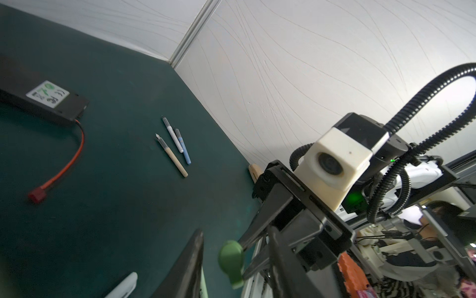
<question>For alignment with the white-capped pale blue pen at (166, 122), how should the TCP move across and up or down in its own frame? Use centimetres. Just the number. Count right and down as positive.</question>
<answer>[-18.7, 7.4]</answer>
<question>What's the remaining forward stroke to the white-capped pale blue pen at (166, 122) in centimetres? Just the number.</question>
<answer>38.4</answer>
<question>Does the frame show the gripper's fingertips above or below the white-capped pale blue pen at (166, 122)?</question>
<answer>below</answer>
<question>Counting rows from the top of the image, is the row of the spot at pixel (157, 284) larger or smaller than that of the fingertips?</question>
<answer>larger</answer>
